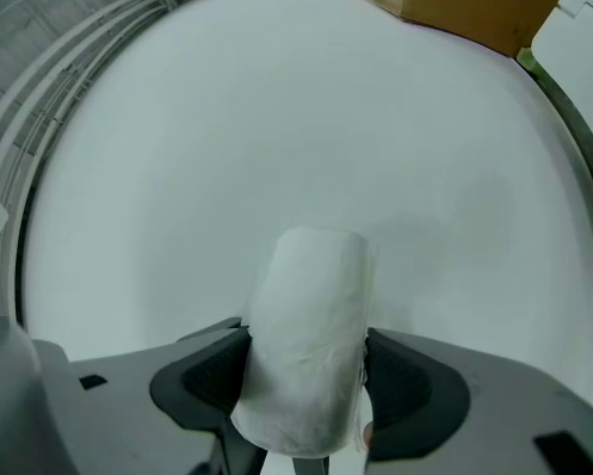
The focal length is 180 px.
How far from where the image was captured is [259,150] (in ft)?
0.746

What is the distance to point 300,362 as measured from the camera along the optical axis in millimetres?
87

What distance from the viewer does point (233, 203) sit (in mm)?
214

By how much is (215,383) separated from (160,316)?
7.55 inches

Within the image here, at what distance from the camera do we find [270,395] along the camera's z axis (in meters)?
0.083

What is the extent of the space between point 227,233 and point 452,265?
0.271 metres

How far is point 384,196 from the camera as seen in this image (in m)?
0.197

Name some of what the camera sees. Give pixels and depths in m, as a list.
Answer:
- crinkled paper roll (307, 338): 0.091 m
- toilet paper roll (312, 313): 0.095 m

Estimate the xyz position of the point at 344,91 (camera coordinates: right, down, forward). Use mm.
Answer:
(77, -239, 241)

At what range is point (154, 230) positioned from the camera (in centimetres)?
22.1

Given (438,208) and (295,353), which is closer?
(295,353)

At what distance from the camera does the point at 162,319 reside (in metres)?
0.193

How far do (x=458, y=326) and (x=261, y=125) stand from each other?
37.1 cm

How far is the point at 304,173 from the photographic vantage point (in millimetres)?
213

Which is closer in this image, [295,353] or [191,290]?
[295,353]

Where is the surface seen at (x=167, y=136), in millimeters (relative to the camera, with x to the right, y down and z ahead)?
(-235, -182, 262)

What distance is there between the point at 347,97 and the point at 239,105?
0.585ft
